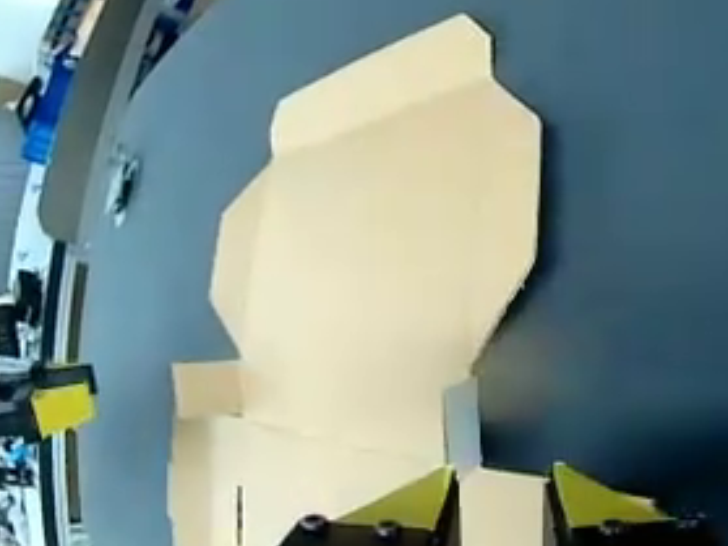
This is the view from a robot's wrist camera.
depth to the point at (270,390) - 33 cm
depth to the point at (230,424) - 37 cm
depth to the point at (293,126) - 37 cm
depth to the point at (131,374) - 55 cm
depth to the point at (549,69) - 22 cm
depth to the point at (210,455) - 39 cm
